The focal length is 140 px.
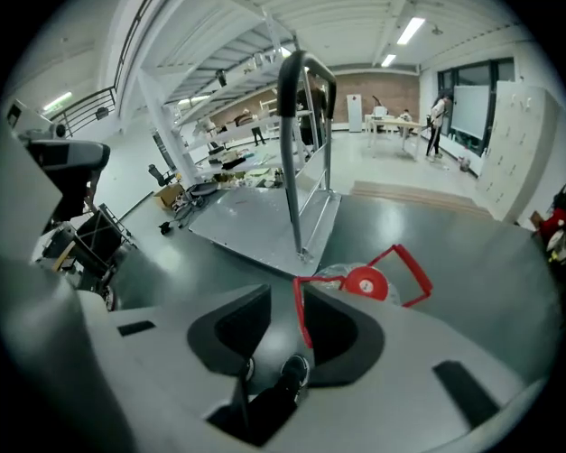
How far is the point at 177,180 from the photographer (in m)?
4.356

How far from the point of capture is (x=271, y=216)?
876mm

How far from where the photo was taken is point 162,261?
109.9cm

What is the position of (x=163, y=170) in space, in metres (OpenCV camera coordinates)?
(-4.657, -2.154, 4.077)

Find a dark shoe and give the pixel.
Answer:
(295,366)

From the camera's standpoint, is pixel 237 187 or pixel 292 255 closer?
pixel 292 255

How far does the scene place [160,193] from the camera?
2.100m

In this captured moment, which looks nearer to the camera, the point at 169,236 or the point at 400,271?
the point at 400,271

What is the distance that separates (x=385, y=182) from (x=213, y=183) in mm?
2599

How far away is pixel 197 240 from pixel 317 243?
1131 mm

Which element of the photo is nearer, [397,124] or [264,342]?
[264,342]

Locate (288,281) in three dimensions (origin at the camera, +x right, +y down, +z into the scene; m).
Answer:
(0.028, 0.294, 0.694)

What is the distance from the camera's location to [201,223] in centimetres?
102.5

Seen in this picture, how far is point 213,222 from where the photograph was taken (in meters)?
0.988

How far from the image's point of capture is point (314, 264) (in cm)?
56.8

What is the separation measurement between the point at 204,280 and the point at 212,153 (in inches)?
78.64

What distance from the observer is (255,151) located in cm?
187.4

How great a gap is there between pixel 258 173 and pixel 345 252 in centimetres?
197.6
